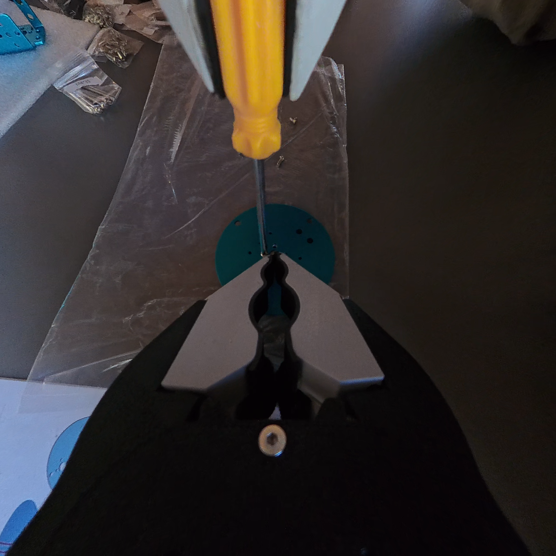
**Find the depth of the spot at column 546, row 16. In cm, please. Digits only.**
19.3

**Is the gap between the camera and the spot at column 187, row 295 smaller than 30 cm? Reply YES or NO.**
YES

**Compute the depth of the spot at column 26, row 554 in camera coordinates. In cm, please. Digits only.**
3.9

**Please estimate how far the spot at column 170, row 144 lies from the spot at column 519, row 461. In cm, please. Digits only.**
30.9

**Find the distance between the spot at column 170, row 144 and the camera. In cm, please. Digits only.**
19.0

